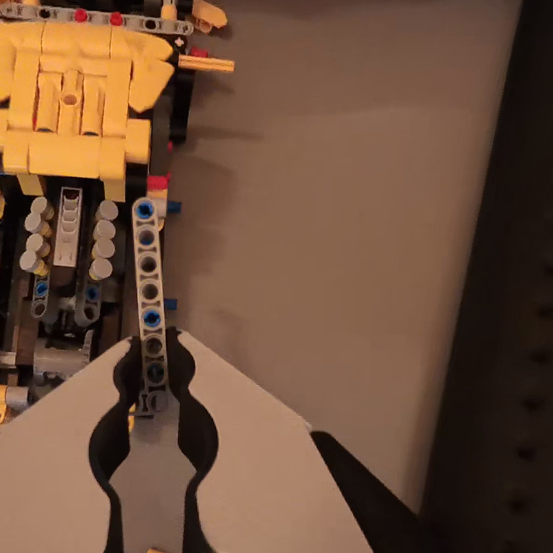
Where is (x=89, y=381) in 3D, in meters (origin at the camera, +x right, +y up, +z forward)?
(-0.041, -0.023, 0.101)

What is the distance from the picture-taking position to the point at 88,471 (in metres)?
0.076

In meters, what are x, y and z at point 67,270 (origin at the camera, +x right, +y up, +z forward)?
(-0.075, 0.002, 0.171)

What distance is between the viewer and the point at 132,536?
176 millimetres

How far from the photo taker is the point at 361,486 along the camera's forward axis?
0.084 meters

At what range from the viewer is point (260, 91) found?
28.9 centimetres

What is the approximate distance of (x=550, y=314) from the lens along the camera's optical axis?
25.2 centimetres

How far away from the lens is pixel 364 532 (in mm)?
74

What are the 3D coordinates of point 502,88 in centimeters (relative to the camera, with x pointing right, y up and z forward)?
(11.5, 9.5, 33.5)

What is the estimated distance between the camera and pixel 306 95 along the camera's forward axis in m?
0.296

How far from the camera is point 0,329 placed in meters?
0.181

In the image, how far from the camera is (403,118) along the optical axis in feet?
1.007
